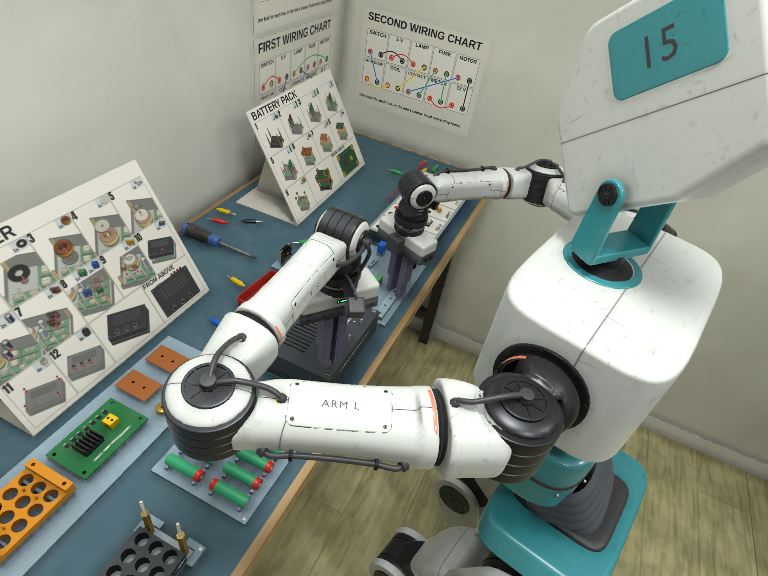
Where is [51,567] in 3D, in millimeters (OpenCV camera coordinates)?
(-444, 373, 687)

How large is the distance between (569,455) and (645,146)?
1.326ft

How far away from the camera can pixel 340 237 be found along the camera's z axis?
68.2 centimetres

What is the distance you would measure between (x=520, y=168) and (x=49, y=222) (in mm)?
882

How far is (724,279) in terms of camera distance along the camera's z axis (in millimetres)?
1600

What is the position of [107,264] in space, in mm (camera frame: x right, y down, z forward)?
(-500, -42, 930)

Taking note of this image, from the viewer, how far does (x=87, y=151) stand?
3.198ft

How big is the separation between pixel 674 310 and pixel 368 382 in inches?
22.33

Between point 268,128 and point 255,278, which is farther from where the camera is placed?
point 268,128

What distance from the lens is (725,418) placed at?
6.142ft

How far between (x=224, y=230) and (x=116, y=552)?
2.545 ft

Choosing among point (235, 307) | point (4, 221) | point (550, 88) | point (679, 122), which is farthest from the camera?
point (550, 88)

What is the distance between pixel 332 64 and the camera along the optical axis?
170.1cm

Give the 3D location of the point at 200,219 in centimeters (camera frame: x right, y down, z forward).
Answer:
(-46.9, -17.5, 131.5)

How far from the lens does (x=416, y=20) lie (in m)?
1.560

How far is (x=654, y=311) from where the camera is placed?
0.601 m

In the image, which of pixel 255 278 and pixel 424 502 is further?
pixel 424 502

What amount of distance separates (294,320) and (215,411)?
16.8 cm

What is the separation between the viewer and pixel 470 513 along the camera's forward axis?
1.243 m

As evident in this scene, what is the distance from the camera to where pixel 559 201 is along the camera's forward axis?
1016 millimetres

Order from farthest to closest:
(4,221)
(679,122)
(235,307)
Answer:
(235,307) > (4,221) > (679,122)

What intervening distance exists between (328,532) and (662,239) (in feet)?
4.225
